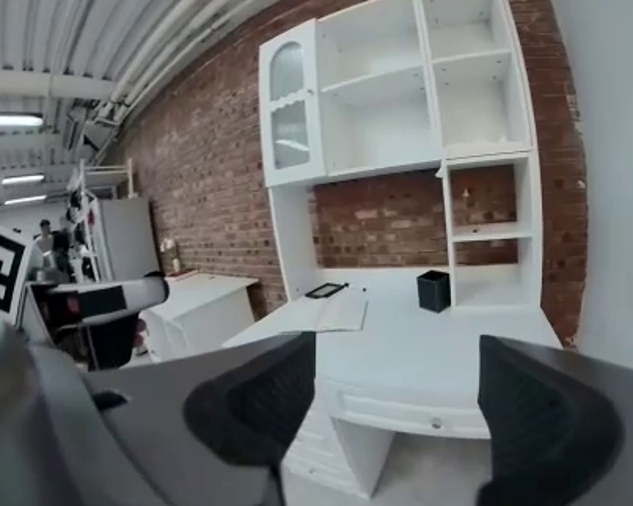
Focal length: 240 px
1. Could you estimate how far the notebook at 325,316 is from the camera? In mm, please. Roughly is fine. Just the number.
911
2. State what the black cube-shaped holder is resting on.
The black holder is on the white desk.
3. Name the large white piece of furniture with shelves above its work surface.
It is a desk with a hutch.
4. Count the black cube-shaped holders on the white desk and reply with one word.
One
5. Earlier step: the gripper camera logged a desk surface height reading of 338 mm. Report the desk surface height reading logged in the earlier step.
338 mm
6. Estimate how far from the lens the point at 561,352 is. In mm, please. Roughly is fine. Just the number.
49
